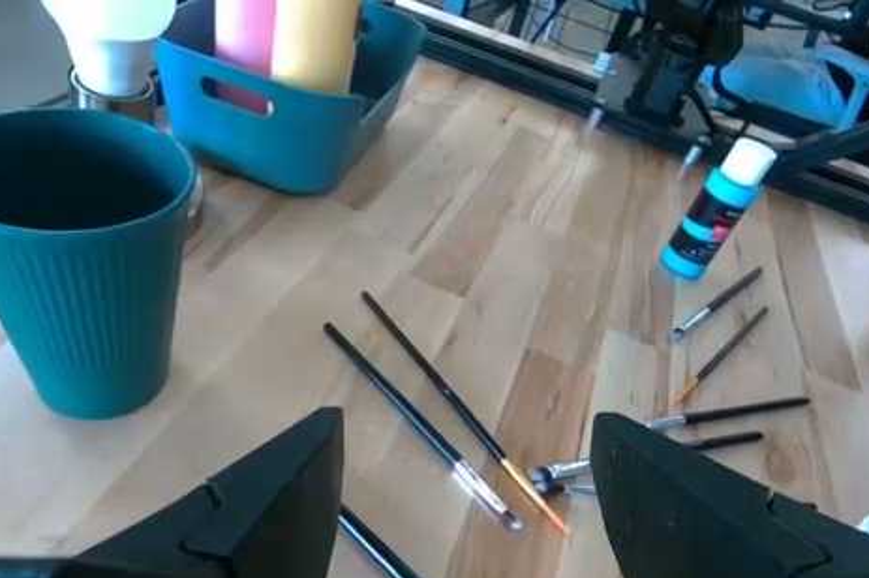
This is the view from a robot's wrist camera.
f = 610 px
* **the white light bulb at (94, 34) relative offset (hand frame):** Left by 15.3 centimeters, then up by 9.3 centimeters, then forward by 20.0 centimeters
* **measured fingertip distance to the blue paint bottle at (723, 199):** 38.0 centimeters
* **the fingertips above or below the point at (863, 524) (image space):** Above
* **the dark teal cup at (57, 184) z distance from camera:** 23.9 centimeters
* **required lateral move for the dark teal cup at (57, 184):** Left
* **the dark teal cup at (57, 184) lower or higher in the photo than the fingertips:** Higher
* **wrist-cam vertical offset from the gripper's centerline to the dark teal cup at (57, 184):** Up by 3.3 centimeters
